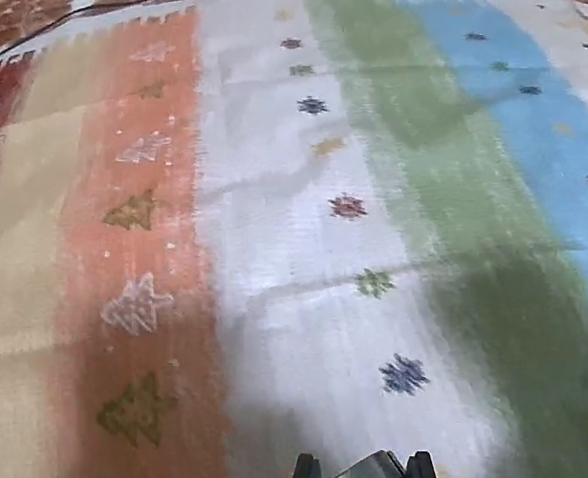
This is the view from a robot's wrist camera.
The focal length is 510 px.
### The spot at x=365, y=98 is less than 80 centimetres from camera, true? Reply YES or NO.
YES

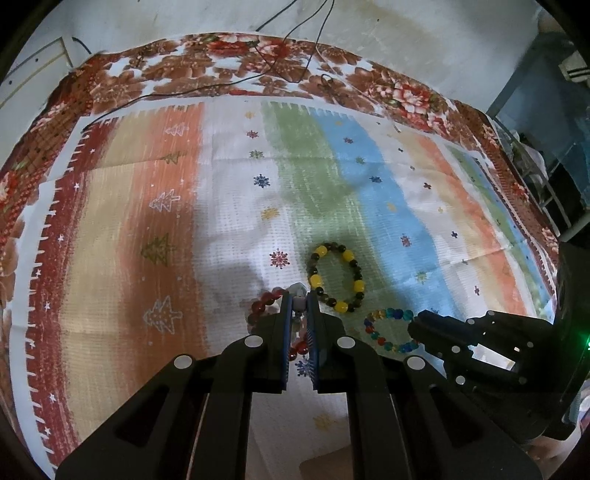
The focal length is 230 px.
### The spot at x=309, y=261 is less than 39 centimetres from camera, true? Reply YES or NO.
YES

